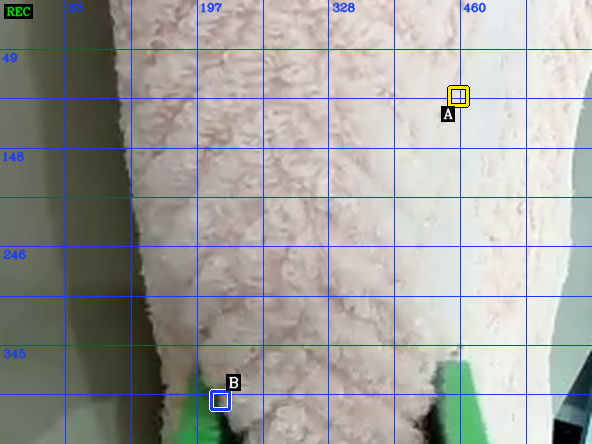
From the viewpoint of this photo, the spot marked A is 13.2 cm away.
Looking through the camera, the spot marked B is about 13.2 cm away.
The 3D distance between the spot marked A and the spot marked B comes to 6.5 cm.
